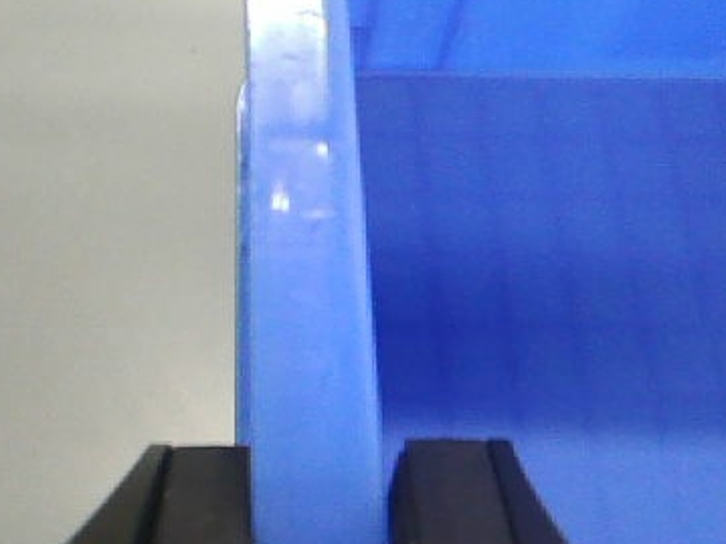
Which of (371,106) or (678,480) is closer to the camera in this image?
(678,480)

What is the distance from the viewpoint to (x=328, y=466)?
104mm

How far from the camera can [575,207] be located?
316 mm

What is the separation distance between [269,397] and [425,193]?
238 mm

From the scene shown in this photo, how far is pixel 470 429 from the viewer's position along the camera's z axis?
0.29m

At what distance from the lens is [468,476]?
10.4 centimetres

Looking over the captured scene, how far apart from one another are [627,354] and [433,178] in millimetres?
88

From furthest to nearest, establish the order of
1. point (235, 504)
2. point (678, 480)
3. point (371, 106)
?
point (371, 106) → point (678, 480) → point (235, 504)

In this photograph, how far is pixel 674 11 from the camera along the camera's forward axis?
0.30m

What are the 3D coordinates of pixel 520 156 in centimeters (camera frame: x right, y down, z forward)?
(5.2, -3.8, 33.3)

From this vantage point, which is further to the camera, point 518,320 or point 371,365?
point 518,320

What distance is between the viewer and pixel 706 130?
13.85 inches

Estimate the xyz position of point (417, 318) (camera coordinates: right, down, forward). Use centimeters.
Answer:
(1.7, 1.5, 32.1)

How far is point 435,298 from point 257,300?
0.21 meters

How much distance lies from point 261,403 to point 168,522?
0.055 ft

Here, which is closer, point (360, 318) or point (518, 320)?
point (360, 318)

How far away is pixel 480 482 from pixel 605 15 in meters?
0.23

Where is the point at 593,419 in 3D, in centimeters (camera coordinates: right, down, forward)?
(6.5, 4.2, 28.9)

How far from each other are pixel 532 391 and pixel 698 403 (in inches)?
1.80

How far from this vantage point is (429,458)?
10.6 cm

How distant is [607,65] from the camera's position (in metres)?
0.32

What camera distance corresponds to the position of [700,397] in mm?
292

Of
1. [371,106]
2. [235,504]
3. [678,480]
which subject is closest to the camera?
[235,504]
